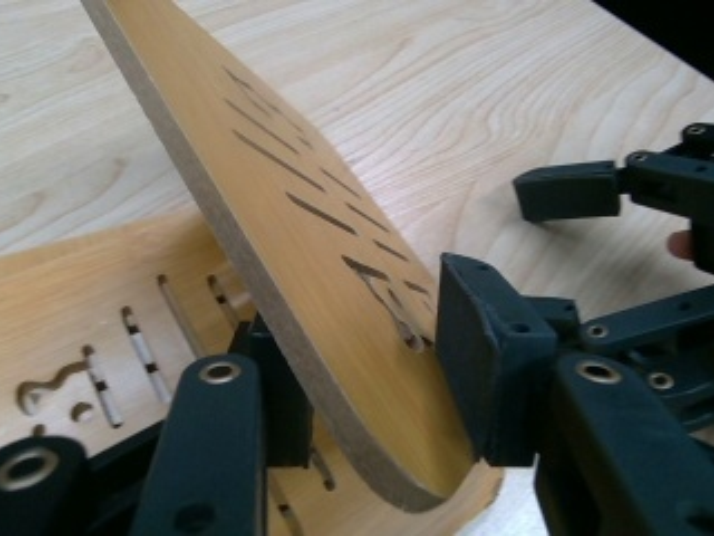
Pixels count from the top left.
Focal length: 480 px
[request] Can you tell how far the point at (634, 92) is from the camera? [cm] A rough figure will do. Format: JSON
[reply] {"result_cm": 30}
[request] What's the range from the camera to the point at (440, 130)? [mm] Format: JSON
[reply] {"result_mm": 244}
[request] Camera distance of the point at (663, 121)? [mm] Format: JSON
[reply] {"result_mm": 291}
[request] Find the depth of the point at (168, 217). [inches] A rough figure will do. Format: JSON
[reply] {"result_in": 7}
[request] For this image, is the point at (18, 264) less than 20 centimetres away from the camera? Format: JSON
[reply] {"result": true}
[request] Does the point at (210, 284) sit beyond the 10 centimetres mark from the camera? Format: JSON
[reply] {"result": true}
